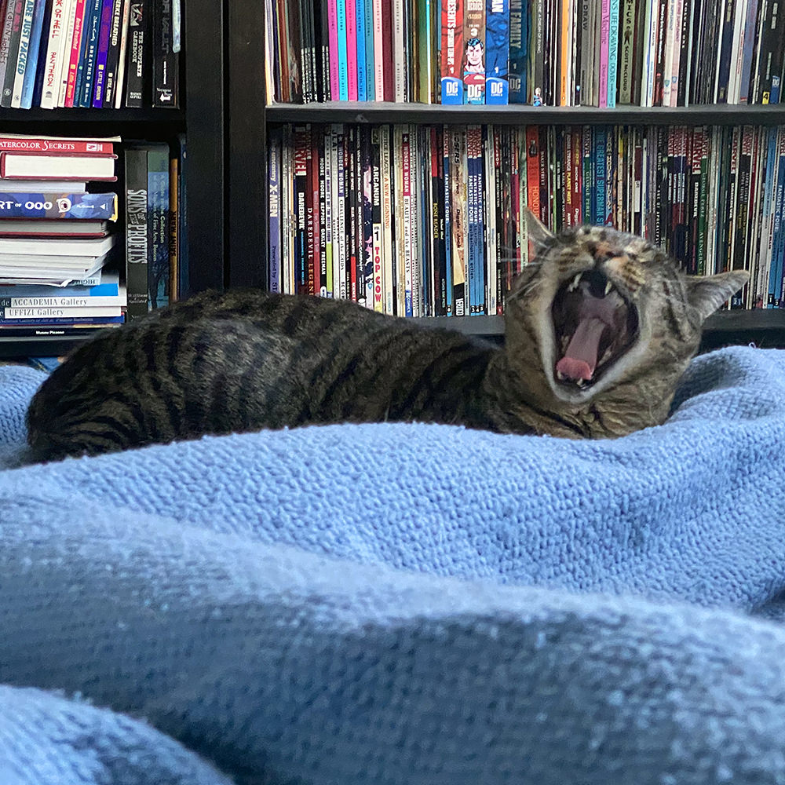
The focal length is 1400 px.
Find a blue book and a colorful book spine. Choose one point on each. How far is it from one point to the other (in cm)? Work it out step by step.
Blue book: pixel (599, 176), depth ≈ 201.4 cm
Colorful book spine: pixel (274, 211), depth ≈ 192.6 cm
Difference across the image ≈ 46.3 cm
Depth difference = 201.4 - 192.6 = 8.8 cm
Total distance = sqrt(difference across the image^2 + depth difference^2) = sqrt(46.3^2 + 8.8^2) = 47.1 cm
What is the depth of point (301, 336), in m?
1.62
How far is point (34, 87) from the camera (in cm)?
184.4
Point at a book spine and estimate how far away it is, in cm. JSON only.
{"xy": [137, 231], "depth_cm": 192.2}
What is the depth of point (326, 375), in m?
1.60
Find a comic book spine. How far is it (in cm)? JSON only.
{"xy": [458, 217], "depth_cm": 199.1}
